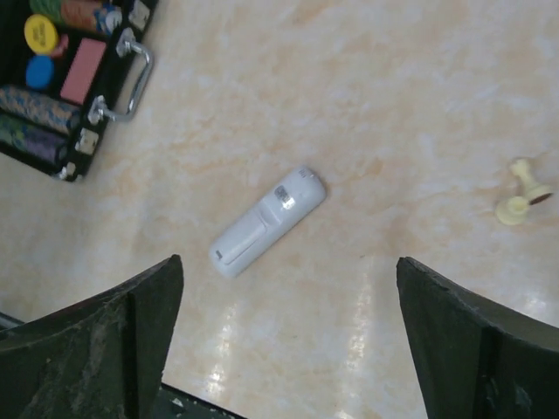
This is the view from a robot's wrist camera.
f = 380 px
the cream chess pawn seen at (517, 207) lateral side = Right
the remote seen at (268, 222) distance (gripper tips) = 24.1 centimeters
